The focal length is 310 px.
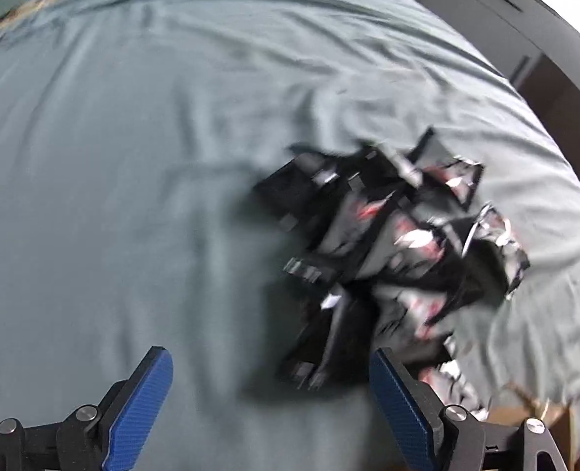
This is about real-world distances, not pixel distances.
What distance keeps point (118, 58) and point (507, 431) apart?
17.12 inches

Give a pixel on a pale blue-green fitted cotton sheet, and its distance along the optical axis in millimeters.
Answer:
[88,188], 191 millimeters

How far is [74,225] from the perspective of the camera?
0.18m

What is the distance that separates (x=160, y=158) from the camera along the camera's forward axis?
0.21 m

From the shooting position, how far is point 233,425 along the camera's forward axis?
5.55 inches

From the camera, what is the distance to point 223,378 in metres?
0.15

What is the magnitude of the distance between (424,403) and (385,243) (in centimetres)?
10.3

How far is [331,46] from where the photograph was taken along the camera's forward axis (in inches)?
13.09

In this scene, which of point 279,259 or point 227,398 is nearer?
point 227,398

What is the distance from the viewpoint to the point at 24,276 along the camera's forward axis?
15.1 centimetres

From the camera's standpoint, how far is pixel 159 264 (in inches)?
6.89

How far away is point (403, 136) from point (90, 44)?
41.5cm

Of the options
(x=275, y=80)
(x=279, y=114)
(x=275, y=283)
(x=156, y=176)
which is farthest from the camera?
(x=275, y=80)

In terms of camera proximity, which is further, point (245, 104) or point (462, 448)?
point (245, 104)

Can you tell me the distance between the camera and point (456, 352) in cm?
18.4

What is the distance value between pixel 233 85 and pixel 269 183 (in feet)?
0.44

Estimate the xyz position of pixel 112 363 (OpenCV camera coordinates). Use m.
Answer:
(-0.101, 0.072, 0.142)

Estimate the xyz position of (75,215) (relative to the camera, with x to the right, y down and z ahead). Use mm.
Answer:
(-152, -19, 179)
